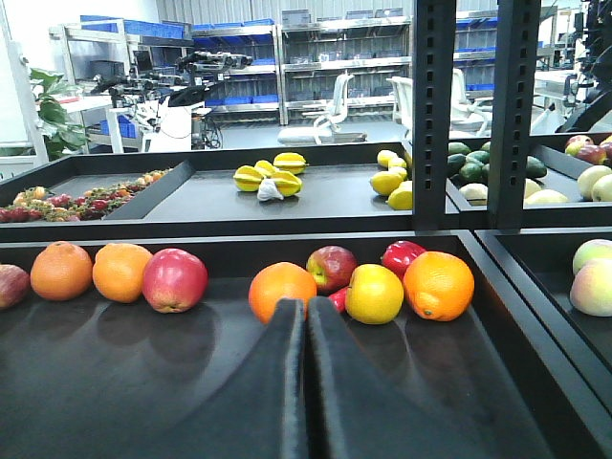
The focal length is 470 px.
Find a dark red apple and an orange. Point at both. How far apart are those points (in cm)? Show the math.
Dark red apple: pixel (175, 277), depth ≈ 68.8 cm
Orange: pixel (438, 279), depth ≈ 62.6 cm
Offset in the image plane ≈ 36.3 cm
Depth offset = 68.8 - 62.6 = 6.2 cm
Total distance = √(offset in the image plane² + depth offset²) = √(36.3² + 6.2²) = 36.8 cm
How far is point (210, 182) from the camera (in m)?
1.455
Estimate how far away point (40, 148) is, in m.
1.535
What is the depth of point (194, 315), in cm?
71.5
